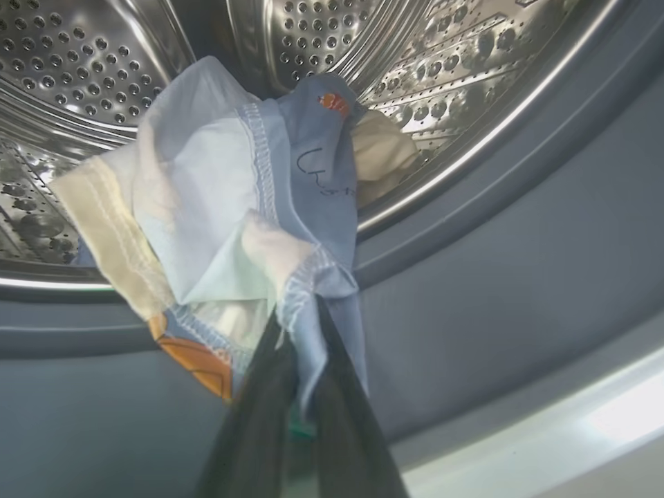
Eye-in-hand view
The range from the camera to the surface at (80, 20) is 11 in.
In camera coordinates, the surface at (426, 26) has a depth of 12 in.
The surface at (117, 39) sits 11 in from the camera.
